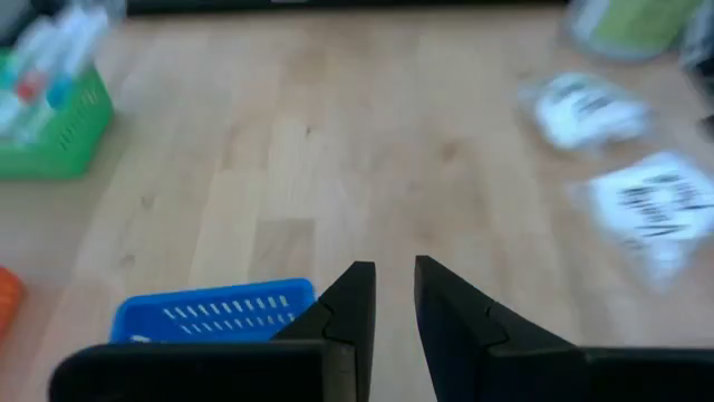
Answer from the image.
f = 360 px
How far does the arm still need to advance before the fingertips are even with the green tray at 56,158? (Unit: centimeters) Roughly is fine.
19 cm

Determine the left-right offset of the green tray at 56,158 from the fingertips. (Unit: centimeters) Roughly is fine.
Left 26 cm

